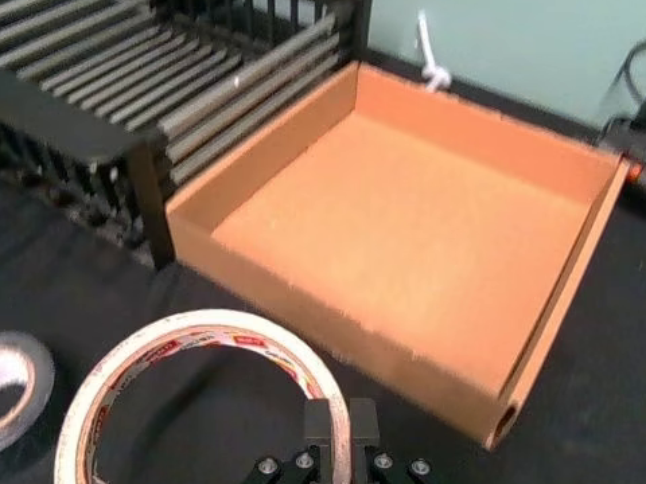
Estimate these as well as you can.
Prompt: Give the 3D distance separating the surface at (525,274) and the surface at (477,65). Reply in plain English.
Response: The distance from the surface at (525,274) to the surface at (477,65) is 9.1 inches.

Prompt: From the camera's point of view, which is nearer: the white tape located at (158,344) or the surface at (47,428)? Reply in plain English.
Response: The white tape located at (158,344) and the surface at (47,428) differ in depth, and the closer of them is the white tape located at (158,344).

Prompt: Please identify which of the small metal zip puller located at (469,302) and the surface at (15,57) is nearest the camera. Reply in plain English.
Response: I can't spot any small metal zip puller.

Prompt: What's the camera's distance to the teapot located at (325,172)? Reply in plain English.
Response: I don't see the teapot anywhere in the frame.

